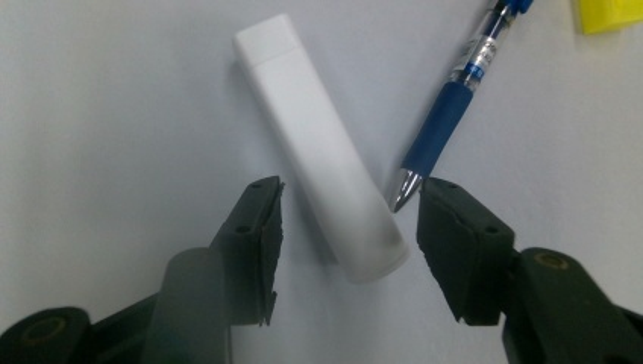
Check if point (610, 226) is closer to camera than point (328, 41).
Nope
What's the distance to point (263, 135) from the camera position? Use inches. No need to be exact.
Approximately 5 inches.
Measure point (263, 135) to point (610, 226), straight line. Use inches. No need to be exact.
Estimated: 6 inches.
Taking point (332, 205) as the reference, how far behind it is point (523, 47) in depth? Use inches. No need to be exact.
I'd say 1 inch.
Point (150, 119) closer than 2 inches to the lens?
Nope
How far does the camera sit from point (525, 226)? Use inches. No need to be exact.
6 inches or so.
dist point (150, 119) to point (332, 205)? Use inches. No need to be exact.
They're about 3 inches apart.
